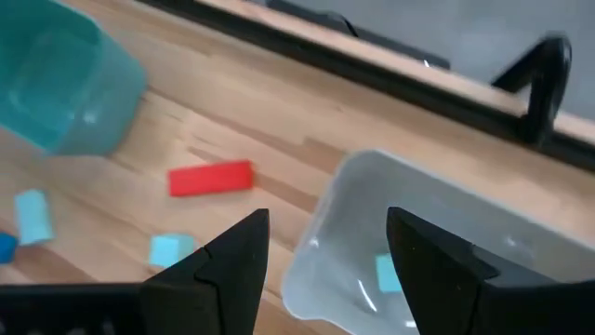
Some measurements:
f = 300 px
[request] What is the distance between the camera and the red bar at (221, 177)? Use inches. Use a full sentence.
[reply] From the viewpoint of this photo, the red bar at (221, 177) is 12.4 inches away.
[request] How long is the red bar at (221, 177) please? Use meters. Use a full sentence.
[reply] Measured end to end, the red bar at (221, 177) is approximately 0.093 meters.
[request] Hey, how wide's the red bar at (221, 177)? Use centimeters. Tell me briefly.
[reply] Measured across, the red bar at (221, 177) comes to 2.9 centimeters.
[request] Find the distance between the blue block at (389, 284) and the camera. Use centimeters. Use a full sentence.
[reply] Relative to the camera, the blue block at (389, 284) sits at a depth of 25.7 centimeters.
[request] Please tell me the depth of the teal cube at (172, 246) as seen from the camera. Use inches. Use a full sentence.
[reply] The distance between the lens and the teal cube at (172, 246) is 11.9 inches.
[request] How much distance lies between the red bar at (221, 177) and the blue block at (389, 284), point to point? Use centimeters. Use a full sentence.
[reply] Measured point to point, the red bar at (221, 177) and the blue block at (389, 284) are 19.2 centimeters apart.
